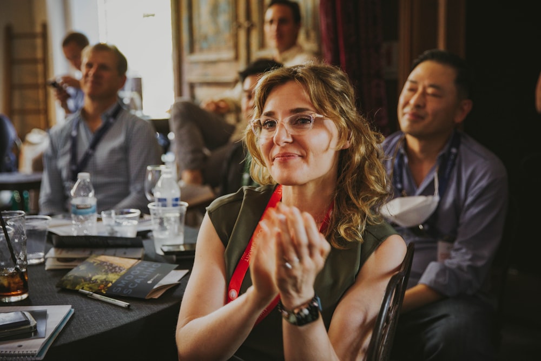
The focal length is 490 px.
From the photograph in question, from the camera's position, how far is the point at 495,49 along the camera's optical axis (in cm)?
305

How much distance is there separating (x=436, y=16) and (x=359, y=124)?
1919mm

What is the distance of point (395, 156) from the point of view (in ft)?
6.64

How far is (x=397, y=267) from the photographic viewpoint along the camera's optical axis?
1110 mm

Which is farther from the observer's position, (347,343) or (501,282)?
(501,282)

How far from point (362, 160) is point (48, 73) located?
22.1 feet

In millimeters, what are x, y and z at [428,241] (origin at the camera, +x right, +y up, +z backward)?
(609, -234, -1877)

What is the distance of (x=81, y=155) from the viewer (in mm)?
2523

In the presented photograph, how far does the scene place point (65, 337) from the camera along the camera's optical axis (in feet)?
3.20

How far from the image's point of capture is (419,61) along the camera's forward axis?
204 centimetres

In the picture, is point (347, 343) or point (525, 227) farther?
point (525, 227)

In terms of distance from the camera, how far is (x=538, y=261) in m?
3.04

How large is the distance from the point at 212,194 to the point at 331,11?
1.29m

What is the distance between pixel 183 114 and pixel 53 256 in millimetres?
2026

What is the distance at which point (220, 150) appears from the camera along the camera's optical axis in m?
3.35

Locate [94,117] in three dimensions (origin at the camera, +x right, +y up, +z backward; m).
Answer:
(-0.94, 0.34, -2.59)

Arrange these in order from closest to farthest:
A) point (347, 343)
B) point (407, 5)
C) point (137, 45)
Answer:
point (347, 343), point (407, 5), point (137, 45)

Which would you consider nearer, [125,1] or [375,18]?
[375,18]

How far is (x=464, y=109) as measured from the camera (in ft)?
6.57

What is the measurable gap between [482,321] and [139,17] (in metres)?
5.76

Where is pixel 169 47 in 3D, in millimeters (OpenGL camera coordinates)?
(-1220, 1610, -5875)

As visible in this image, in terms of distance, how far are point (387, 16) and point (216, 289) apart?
248 cm

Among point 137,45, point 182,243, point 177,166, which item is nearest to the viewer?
point 182,243
